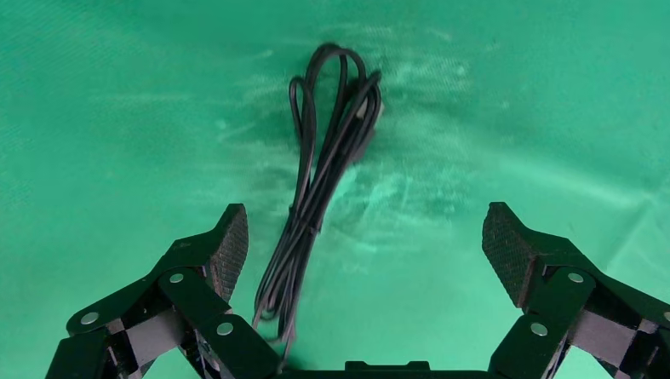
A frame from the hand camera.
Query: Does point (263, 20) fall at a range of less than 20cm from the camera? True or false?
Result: true
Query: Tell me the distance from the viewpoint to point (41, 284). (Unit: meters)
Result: 0.196m, roughly.
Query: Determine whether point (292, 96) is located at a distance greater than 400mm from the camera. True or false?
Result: false
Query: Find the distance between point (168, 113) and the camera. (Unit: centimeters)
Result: Approximately 17.4cm.
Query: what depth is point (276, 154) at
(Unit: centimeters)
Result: 18.7cm.
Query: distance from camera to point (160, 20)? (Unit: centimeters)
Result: About 16.0cm.
